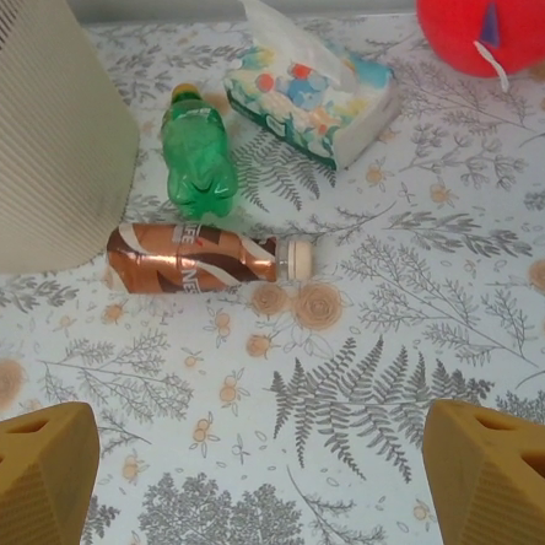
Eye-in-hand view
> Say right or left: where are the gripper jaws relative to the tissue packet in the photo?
left
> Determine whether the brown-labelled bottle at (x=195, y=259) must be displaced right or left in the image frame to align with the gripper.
right
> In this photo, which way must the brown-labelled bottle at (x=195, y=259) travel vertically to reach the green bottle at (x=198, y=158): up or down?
up
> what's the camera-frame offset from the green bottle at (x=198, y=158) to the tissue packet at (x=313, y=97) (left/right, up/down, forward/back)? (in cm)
right by 9.9, up by 5.0 and back by 1.0
